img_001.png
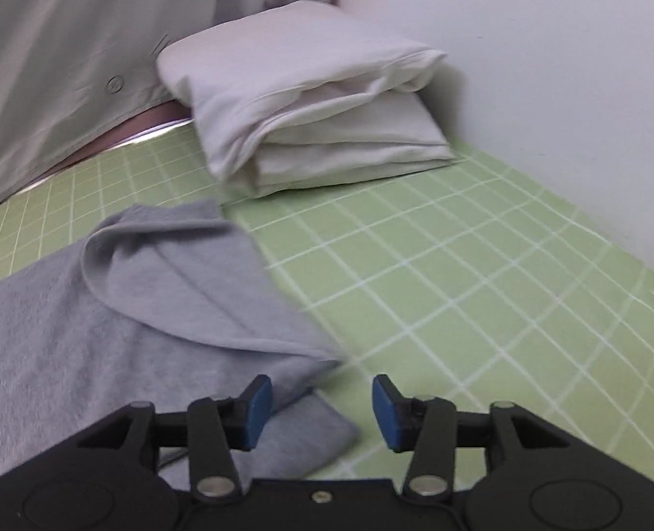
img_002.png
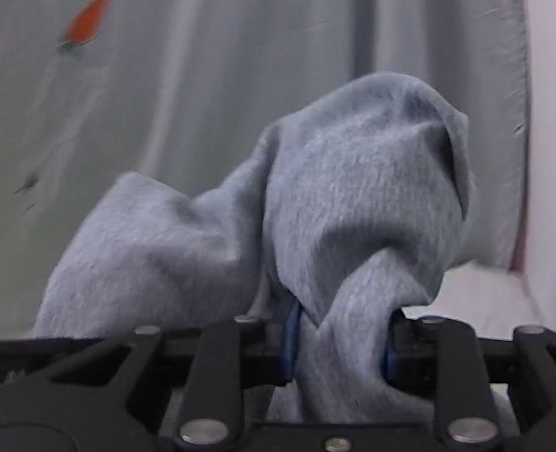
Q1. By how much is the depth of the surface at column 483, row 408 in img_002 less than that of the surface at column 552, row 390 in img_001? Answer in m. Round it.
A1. 0.11 m

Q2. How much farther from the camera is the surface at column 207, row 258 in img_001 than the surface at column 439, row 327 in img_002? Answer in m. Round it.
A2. 0.16 m

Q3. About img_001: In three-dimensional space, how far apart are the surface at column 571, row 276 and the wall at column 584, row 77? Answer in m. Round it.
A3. 0.20 m

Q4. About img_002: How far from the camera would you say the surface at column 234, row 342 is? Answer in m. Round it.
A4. 0.09 m

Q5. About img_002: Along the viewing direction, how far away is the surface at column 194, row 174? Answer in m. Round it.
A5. 0.47 m

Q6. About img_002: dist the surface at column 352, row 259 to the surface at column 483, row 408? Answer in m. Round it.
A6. 0.07 m

